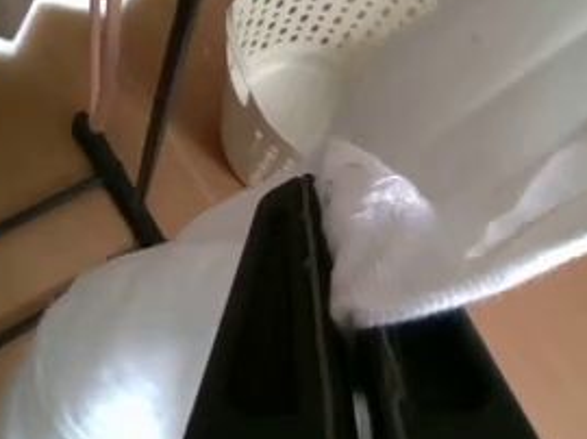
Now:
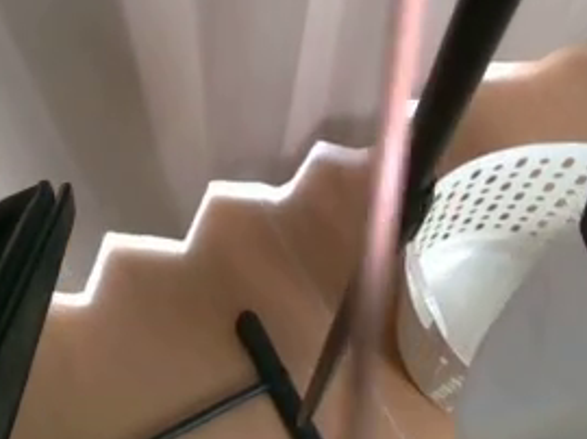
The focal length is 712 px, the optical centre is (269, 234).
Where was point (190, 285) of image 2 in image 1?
[20, 86]
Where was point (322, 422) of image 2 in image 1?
[152, 202]
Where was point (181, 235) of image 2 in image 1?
[10, 36]
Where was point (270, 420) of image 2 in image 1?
[108, 210]
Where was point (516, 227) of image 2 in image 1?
[325, 39]
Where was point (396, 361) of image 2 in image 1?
[220, 157]
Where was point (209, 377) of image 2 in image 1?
[45, 170]
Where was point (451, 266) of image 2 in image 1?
[270, 74]
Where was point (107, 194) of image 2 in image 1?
out of view
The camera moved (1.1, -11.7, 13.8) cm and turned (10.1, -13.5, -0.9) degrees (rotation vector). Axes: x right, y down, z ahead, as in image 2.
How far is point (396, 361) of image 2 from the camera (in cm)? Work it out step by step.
In image 1: (220, 157)
Lens distortion: small
Corrected for the turn = (220, 157) rotated by (-10.1, 13.5, 0.9) degrees = (390, 284)
Disparity in y = 284 - 361 = -77 px
Pixels from centre = 284 - 234 = 50 px
Depth = (focal length × move down - pixels from centre × move ahead) / disparity = (712 × (-11.7) - 50 × 13.8) / (-77) = (-8330.4 - 690) / (-77) = -9020.4 / (-77) = 117.1 cm
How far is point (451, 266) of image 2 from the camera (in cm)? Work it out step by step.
In image 1: (270, 74)
Lens distortion: small
Corrected for the turn = (270, 74) rotated by (-10.1, 13.5, 0.9) degrees = (441, 201)
Disparity in y = 201 - 266 = -65 px
Pixels from centre = 201 - 234 = -33 px
Depth = (focal length × move down - pixels from centre × move ahead) / disparity = (712 × (-11.7) - (-33) × 13.8) / (-65) = (-8330.4 - (-455.4)) / (-65) = -7875 / (-65) = 121.2 cm
